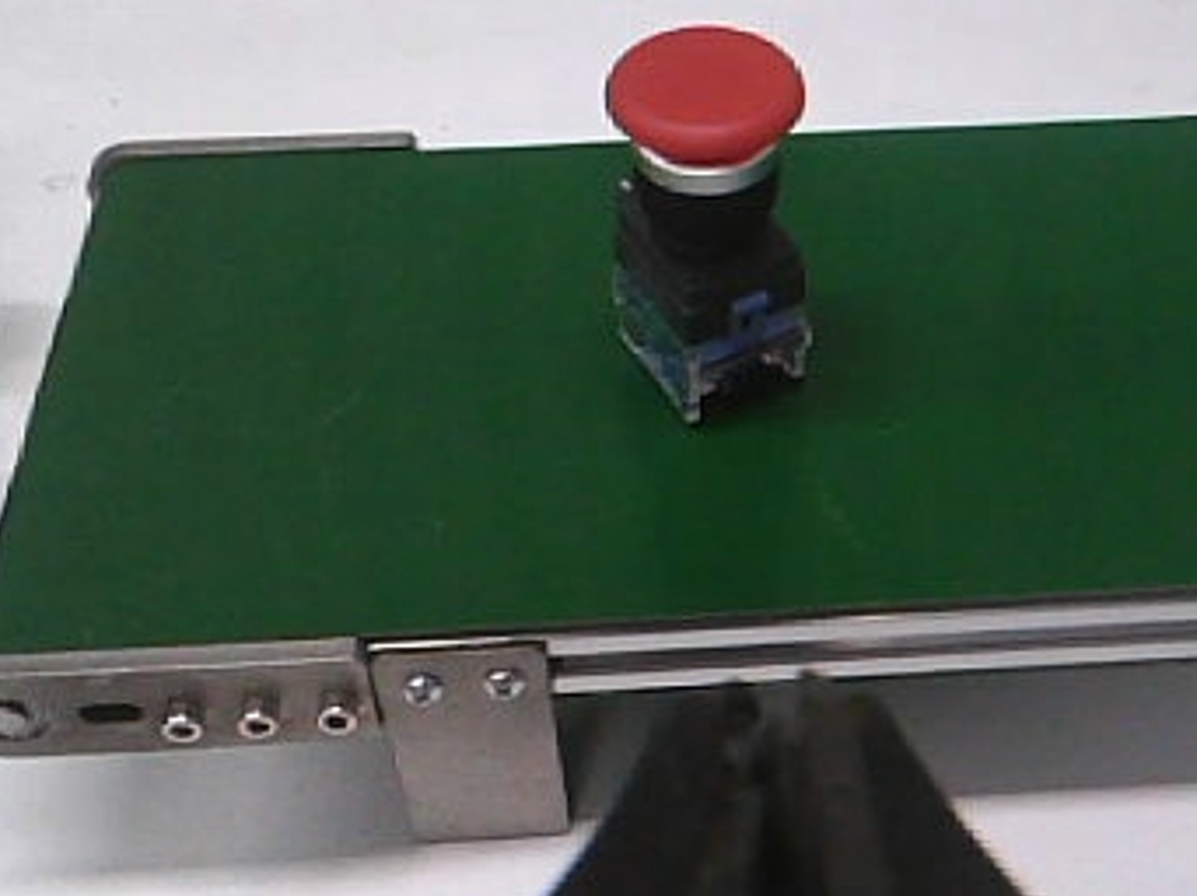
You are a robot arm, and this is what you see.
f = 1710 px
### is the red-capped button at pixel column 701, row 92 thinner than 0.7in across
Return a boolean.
False

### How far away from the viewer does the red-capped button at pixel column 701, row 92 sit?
Looks like 0.320m.

